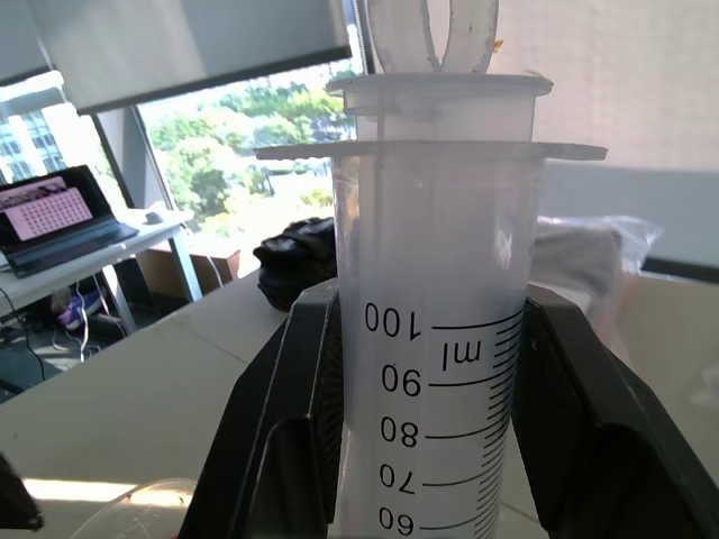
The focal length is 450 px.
Q1. Estimate the camera's range to the spot at pixel (x=306, y=319). Use centimeters.
A1. 7.7

Q2. From where this photo was taken, how far away is the spot at pixel (x=616, y=271) (centimeters)?
A2. 53.7

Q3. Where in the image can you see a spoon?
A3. Not visible.

Q4. Find the barrel. Give the pixel, then the depth in centimeters.
A4. (x=438, y=337), 7.2 centimeters

